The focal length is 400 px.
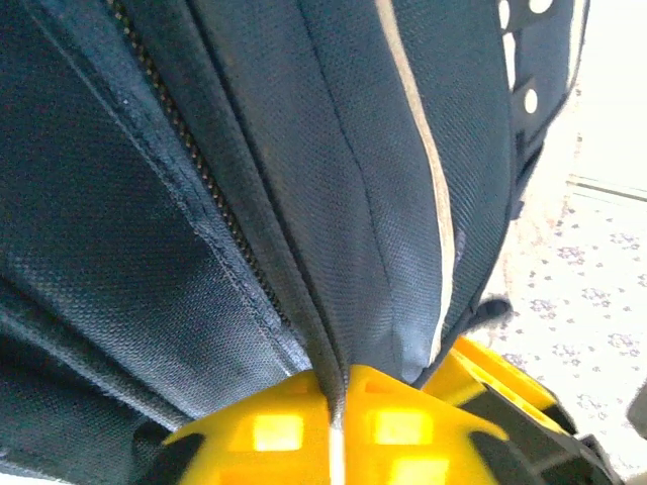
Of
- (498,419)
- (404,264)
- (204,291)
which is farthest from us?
(498,419)

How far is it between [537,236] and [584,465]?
558 millimetres

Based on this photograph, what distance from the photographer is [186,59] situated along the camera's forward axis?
0.06 metres

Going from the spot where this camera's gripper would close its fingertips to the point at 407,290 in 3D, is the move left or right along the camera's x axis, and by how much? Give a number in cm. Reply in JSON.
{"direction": "right", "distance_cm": 2.5}

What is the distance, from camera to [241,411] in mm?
70

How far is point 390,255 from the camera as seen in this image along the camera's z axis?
11.8cm

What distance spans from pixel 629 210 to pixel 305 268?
0.84 m

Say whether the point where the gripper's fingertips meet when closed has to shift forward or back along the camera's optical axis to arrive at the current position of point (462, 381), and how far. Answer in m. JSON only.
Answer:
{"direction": "forward", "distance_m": 0.073}

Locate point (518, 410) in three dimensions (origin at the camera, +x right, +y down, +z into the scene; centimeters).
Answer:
(7.4, 6.6, 15.4)

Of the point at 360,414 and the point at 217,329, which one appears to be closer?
the point at 360,414

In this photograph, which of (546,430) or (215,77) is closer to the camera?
(215,77)

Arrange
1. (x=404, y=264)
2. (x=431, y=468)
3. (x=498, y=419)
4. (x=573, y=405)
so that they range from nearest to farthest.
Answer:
(x=431, y=468) → (x=404, y=264) → (x=498, y=419) → (x=573, y=405)

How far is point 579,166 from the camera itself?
2.317ft

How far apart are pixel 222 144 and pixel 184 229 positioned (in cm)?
2.6

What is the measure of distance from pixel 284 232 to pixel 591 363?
751 millimetres

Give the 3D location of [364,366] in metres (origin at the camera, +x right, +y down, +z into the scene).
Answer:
(0.008, 0.028, 0.090)

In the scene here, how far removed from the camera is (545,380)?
66.8 centimetres

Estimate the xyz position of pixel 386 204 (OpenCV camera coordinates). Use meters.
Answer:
(0.016, -0.011, 0.110)

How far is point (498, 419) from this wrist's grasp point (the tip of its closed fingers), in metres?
0.10

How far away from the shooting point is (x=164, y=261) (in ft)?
0.28

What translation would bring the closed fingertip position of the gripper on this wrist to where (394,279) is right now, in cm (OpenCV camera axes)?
(1.9, -2.4, 3.0)

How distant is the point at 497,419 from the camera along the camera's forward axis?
154mm

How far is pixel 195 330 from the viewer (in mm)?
96

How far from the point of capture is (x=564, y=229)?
75.9cm

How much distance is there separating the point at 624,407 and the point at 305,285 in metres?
0.74

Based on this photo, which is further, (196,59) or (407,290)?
(407,290)

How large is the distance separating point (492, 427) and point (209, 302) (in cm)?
6.4
